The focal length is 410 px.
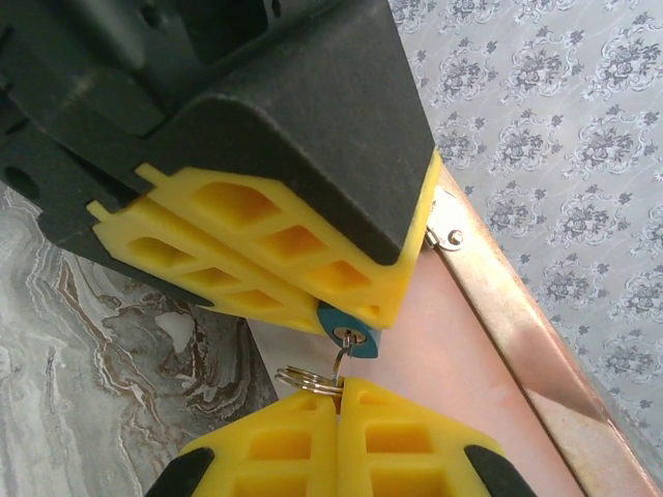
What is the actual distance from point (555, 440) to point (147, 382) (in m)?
0.163

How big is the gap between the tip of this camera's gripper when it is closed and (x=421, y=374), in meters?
0.032

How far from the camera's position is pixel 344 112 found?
5.8cm

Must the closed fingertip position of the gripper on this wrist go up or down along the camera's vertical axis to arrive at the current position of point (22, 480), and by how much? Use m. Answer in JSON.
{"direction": "down", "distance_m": 0.046}

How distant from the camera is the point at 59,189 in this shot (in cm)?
6.1

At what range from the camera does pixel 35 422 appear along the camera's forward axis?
0.151 meters

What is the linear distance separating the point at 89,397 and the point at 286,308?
0.128 m

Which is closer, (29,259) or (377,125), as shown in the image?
(377,125)

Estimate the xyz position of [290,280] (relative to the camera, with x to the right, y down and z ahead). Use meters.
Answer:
(-0.008, 0.006, 0.075)

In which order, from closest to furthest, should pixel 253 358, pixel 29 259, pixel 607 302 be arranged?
pixel 29 259 → pixel 253 358 → pixel 607 302

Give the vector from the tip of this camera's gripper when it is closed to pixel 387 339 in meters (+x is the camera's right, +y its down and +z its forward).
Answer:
(0.015, -0.009, 0.024)

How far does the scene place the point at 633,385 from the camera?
50.6cm

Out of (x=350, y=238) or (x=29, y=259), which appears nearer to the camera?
(x=350, y=238)

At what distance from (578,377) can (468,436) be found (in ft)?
0.170

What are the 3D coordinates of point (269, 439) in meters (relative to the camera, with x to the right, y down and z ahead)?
(-0.011, 0.034, 0.072)

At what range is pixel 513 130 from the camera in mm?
493

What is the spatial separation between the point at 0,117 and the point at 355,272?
0.189ft

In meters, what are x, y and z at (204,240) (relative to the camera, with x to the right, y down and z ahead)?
(-0.022, -0.001, 0.068)

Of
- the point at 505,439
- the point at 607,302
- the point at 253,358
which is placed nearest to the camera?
the point at 505,439

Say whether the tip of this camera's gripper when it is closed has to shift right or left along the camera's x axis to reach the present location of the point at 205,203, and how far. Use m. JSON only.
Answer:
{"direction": "left", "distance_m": 0.019}

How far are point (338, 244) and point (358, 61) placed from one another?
0.098 feet

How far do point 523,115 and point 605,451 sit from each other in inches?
18.51

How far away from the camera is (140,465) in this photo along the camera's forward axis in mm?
163

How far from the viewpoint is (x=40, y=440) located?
14.9 cm

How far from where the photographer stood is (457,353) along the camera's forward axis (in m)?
0.113

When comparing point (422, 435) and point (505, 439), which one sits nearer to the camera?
point (422, 435)

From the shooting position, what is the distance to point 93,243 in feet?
0.231
